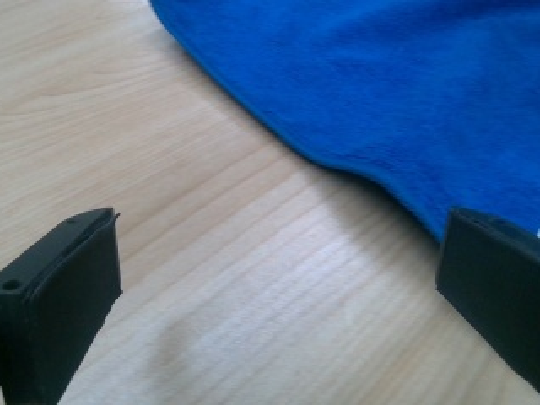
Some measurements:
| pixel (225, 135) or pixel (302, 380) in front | pixel (302, 380) |
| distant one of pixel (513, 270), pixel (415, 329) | pixel (415, 329) |
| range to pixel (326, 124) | 179 mm |
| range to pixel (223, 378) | 119 mm |
